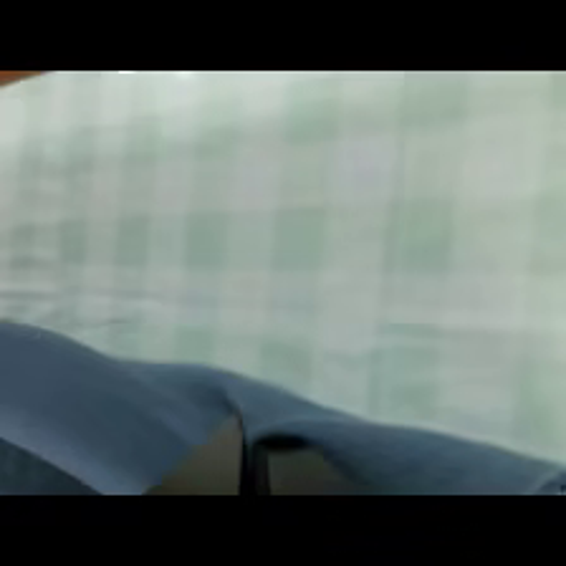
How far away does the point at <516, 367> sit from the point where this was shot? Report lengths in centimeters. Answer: Somewhere near 28.3 cm.
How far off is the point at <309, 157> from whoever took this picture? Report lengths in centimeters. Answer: It's roughly 36.1 cm from the lens.
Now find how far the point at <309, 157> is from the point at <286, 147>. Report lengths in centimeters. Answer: Roughly 2.0 cm in a straight line.
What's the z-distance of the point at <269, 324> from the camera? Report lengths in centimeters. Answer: Estimated at 37.5 cm.
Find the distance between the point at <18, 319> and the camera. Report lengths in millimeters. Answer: Depth: 550 mm.
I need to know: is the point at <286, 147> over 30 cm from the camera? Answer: yep
